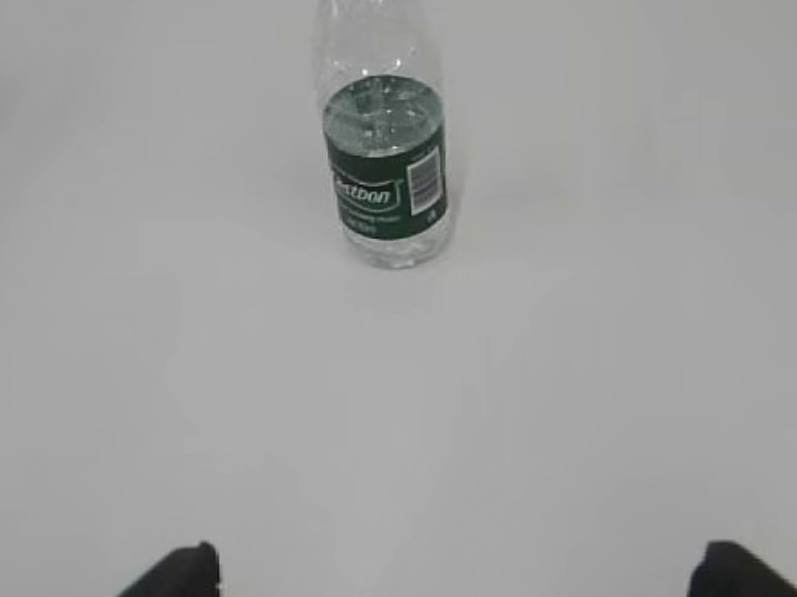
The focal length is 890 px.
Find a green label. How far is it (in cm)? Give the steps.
Pixel: (392, 198)
Opposite edges: (335, 192), (444, 180)
Apparent size = sqrt((444 - 335)^2 + (192 - 180)^2) = 110 px
True size: about 5.5 cm
Depth = focal length * true size / apparent size = 890 * 5.5 / 110 = 44.5 cm
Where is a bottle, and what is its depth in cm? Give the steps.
Pixel: (375, 56)
Opposite edges: (325, 129), (443, 122)
Apparent size = sqrt((443 - 325)^2 + (129 - 122)^2) = 118 px
True size: about 5.5 cm
Depth = focal length * true size / apparent size = 890 * 5.5 / 118 = 41.5 cm
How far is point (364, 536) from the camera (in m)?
0.379
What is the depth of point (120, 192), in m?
0.522
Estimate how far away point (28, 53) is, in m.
0.612
